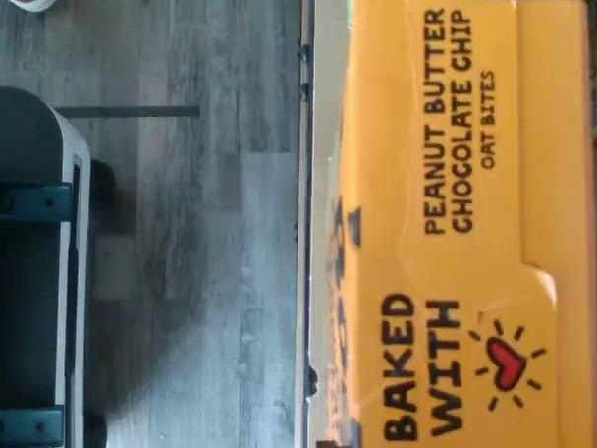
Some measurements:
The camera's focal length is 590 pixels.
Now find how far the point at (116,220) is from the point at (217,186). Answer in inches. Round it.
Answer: 7 inches
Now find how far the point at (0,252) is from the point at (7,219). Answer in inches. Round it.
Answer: 2 inches
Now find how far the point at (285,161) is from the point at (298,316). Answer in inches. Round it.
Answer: 11 inches
